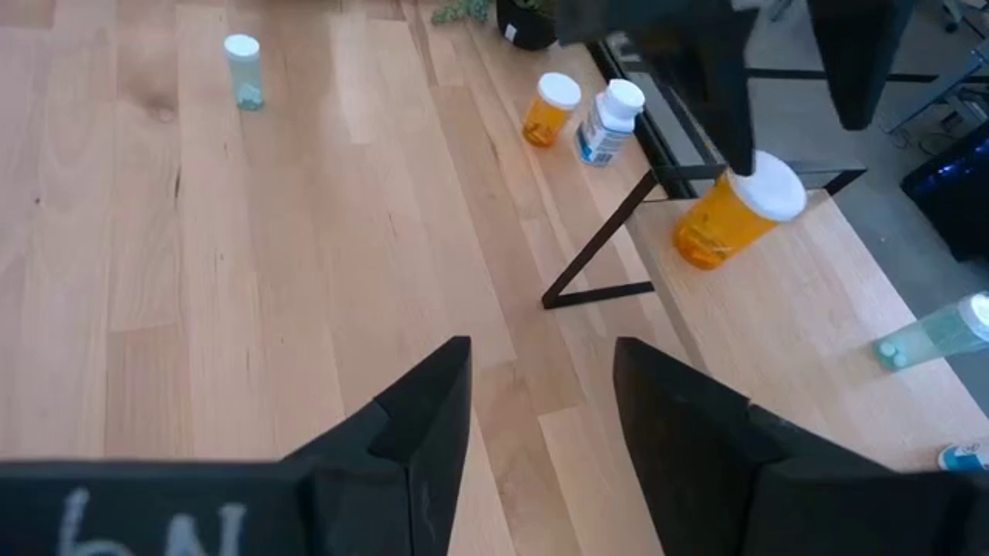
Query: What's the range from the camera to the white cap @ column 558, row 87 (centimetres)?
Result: The white cap @ column 558, row 87 sits about 50.3 cm away.
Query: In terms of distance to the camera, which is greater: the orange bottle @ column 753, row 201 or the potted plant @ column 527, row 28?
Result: The potted plant is further away.
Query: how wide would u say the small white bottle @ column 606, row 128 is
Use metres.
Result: It's about 0.050 m across.
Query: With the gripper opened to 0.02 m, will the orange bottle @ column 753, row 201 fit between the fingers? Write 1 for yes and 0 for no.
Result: 0
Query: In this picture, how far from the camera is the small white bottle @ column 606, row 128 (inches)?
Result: Close to 20.2 in.
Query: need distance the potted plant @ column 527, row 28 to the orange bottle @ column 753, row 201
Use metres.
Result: 0.427 m
